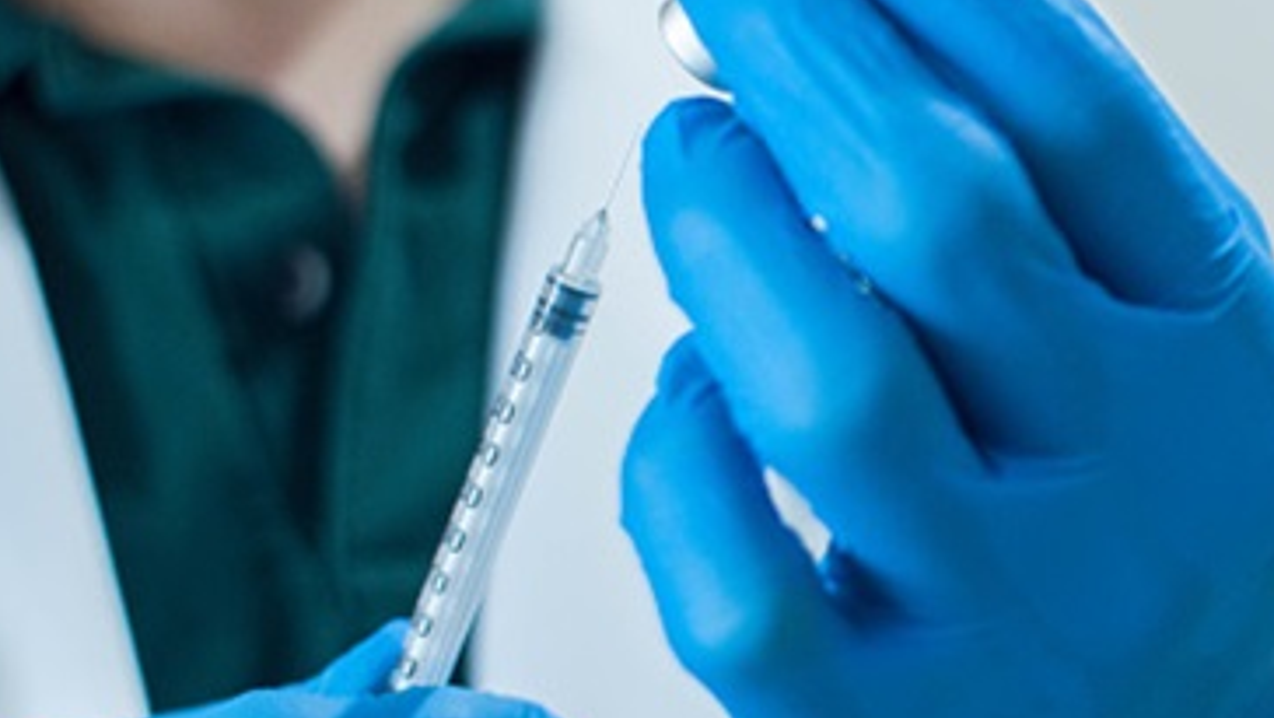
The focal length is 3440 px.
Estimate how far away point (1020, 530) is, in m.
0.38
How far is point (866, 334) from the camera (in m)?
0.37
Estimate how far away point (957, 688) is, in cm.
38.4
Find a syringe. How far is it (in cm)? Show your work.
Position in the image: (502, 460)
Endpoints: (407, 688), (603, 211)
Apparent span = sqrt((603 - 407)**2 + (688 - 211)**2) = 516 px
Physical span ~ 5.9 cm
Distance = focal length * physical span / apparent span = 3440 * 5.9 / 516 = 39.3 cm
